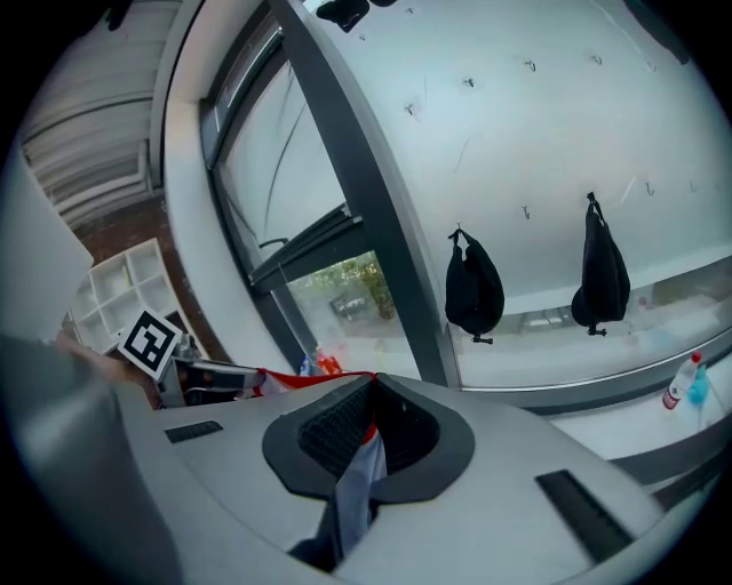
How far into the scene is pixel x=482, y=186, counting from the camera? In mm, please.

Maybe 296 millimeters.

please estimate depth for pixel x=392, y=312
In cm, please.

Around 54.1 centimeters.

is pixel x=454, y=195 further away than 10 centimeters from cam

Yes.

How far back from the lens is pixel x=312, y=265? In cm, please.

It's 54.3 centimeters away.

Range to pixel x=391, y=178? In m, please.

It's 0.315 meters away.

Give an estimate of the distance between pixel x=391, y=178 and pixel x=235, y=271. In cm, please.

Close to 98.9 centimeters.

